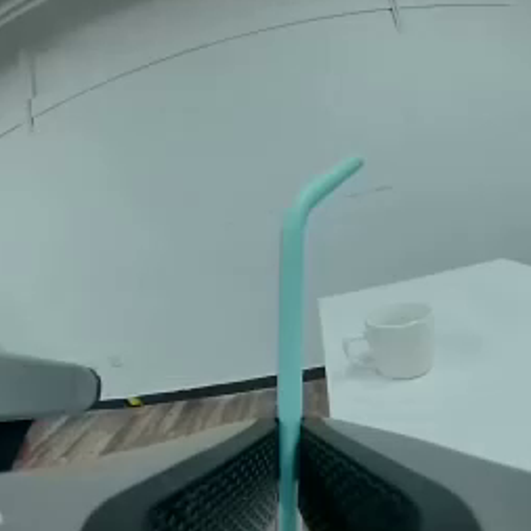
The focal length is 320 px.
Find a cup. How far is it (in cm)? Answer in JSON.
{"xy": [399, 341], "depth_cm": 39.9}
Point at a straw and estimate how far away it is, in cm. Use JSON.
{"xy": [292, 389], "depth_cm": 10.7}
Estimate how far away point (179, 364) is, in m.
1.830
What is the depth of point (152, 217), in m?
1.699
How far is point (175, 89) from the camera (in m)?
1.590
